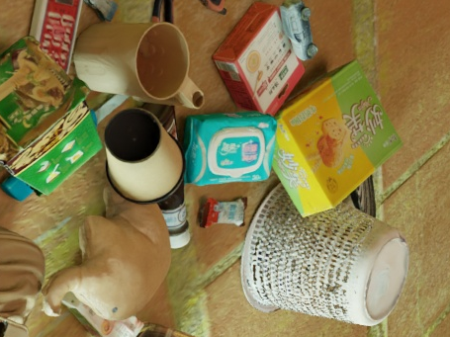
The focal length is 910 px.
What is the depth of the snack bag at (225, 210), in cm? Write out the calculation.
Edge pixels: (198, 212), (245, 211)
Actual size ~ 6.6 cm
Size in pixels = sqrt((245 - 198)**2 + (212 - 211)**2) = 47 px
Distance = focal length * actual size / size in pixels = 910 * 6.6 / 47 = 127.8 cm
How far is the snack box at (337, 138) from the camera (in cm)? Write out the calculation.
Edge pixels: (275, 173), (383, 108)
Actual size ~ 18.9 cm
Size in pixels = sqrt((383 - 275)**2 + (173 - 108)**2) = 126 px
Distance = focal length * actual size / size in pixels = 910 * 18.9 / 126 = 136.5 cm
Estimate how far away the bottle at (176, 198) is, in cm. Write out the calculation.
Edge pixels: (156, 104), (183, 247)
Actual size ~ 18.4 cm
Size in pixels = sqrt((183 - 156)**2 + (247 - 104)**2) = 146 px
Distance = focal length * actual size / size in pixels = 910 * 18.4 / 146 = 114.7 cm
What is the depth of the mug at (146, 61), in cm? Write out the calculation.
Edge pixels: (76, 74), (203, 94)
Actual size ~ 14.5 cm
Size in pixels = sqrt((203 - 76)**2 + (94 - 74)**2) = 129 px
Distance = focal length * actual size / size in pixels = 910 * 14.5 / 129 = 102.3 cm
